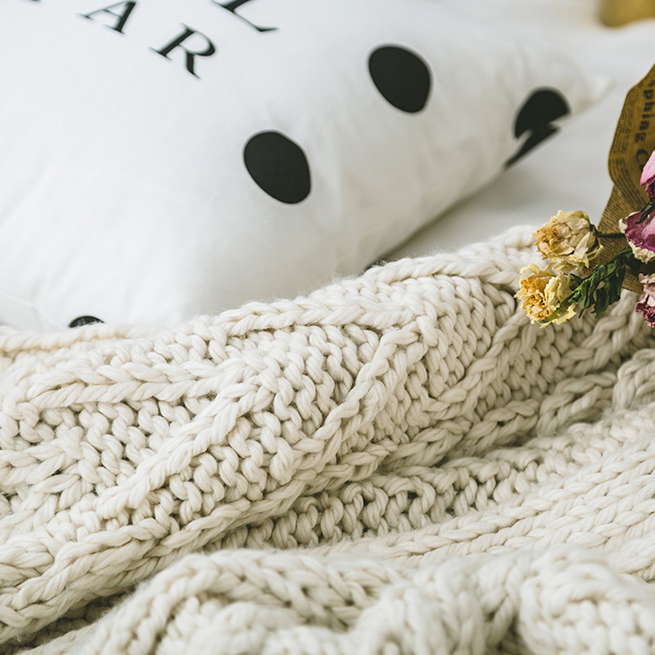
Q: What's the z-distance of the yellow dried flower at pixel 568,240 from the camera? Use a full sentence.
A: Measured from the camera, the yellow dried flower at pixel 568,240 is 578 millimetres away.
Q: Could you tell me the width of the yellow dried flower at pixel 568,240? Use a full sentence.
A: Side to side, the width of the yellow dried flower at pixel 568,240 is about 37 millimetres.
